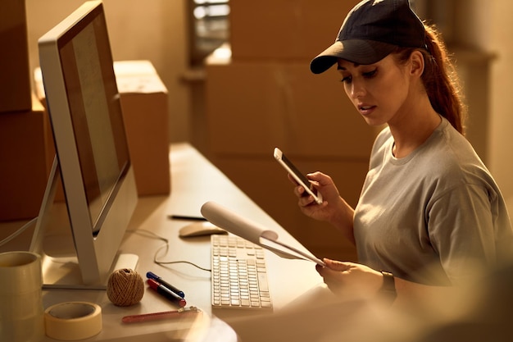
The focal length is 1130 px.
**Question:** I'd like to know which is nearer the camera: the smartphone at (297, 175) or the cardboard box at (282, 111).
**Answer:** the smartphone

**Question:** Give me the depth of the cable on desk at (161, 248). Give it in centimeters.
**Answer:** around 240.4 cm

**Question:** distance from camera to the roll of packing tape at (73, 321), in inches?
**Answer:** around 76.9 in

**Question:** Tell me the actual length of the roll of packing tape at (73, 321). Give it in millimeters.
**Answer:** around 99 mm

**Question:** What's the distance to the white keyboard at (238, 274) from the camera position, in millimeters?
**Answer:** around 2210 mm

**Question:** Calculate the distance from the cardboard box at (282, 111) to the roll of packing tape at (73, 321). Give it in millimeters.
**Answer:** around 1687 mm

